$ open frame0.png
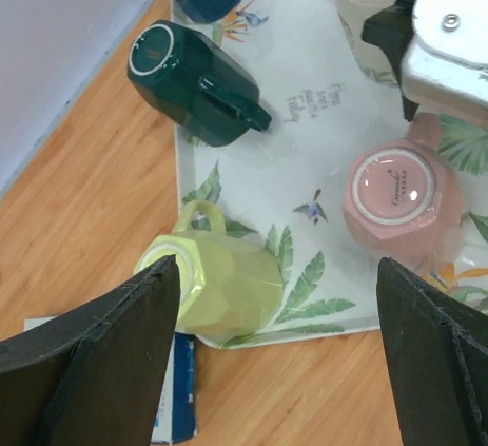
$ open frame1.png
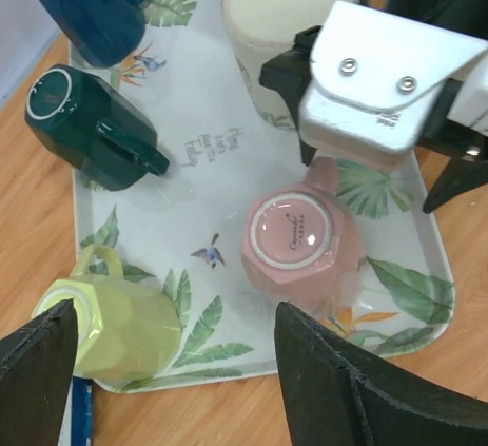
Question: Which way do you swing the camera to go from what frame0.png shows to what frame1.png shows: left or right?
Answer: right

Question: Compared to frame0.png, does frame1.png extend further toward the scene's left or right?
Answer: right

